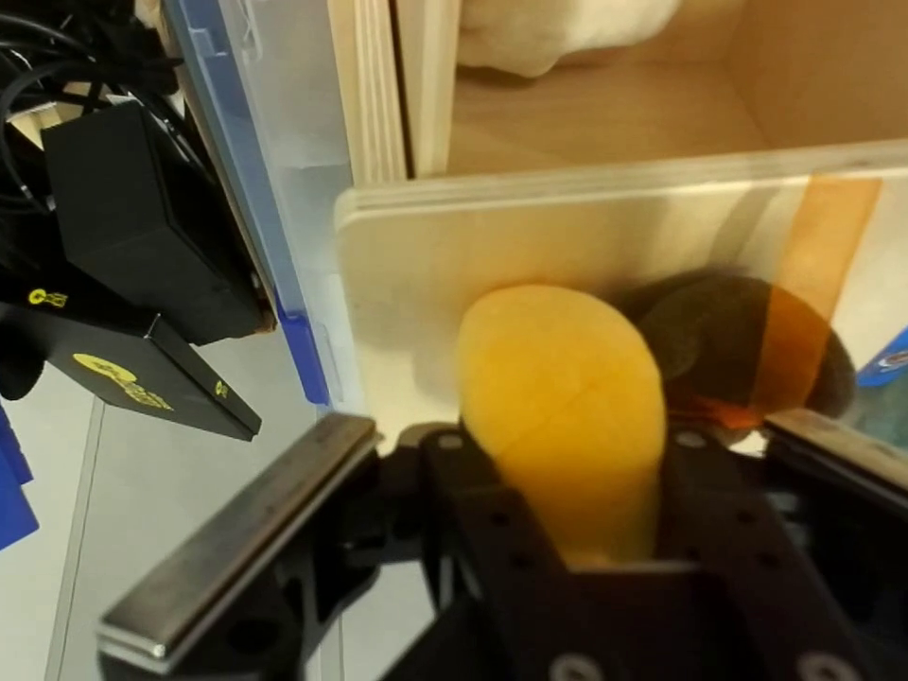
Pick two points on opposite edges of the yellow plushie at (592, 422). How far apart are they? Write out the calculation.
Actual size: about 3.5 cm
Edges: (471, 432), (664, 417)
Apparent size = sqrt((664 - 471)^2 + (432 - 417)^2) = 194 px
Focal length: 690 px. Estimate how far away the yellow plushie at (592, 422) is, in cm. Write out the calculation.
Depth = focal length * actual size / apparent size = 690 * 3.5 / 194 = 12.4 cm
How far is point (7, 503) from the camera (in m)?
0.469
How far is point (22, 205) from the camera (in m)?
0.433
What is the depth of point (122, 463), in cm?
137.0
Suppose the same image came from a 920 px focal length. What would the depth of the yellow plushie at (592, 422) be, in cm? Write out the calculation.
Depth = focal length * actual size / apparent size = 920 * 3.5 / 194 = 16.6 cm
